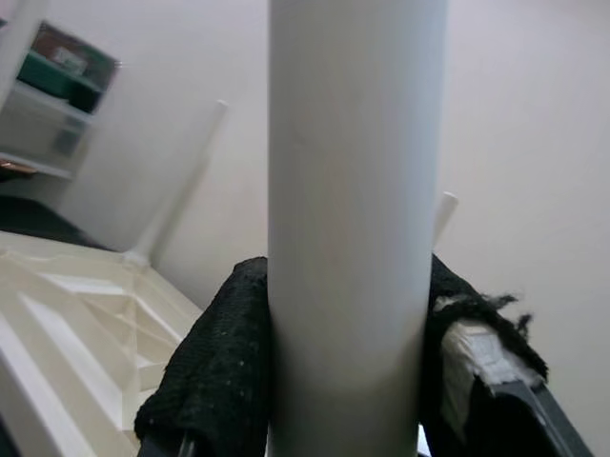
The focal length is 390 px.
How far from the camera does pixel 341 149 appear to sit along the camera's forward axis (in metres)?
0.060

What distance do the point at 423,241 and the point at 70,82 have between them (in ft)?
2.991

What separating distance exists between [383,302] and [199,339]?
0.030 m

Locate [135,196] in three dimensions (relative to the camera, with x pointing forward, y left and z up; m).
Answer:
(0.815, 0.366, 0.067)

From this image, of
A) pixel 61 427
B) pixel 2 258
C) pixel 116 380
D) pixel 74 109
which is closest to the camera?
pixel 61 427

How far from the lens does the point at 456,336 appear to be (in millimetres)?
62

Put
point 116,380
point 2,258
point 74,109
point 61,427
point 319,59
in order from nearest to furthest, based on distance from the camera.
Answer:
point 319,59 → point 61,427 → point 116,380 → point 2,258 → point 74,109

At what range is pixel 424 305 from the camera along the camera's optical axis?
0.222ft

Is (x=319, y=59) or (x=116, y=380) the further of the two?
(x=116, y=380)

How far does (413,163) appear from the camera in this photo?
62 millimetres

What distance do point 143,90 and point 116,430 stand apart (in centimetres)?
69.2

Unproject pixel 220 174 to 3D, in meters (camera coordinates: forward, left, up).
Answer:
(0.792, 0.182, 0.109)

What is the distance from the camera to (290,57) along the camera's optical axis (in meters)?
0.061

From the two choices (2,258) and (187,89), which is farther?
(187,89)

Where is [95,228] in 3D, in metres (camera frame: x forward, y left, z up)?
(0.827, 0.457, -0.001)

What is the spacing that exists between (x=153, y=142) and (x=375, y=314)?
844 mm

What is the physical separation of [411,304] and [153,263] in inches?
32.04

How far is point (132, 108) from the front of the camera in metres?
0.821

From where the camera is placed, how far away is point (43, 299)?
493 mm

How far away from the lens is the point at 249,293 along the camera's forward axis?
0.072 metres

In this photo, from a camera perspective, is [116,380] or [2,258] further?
[2,258]

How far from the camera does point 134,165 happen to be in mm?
818
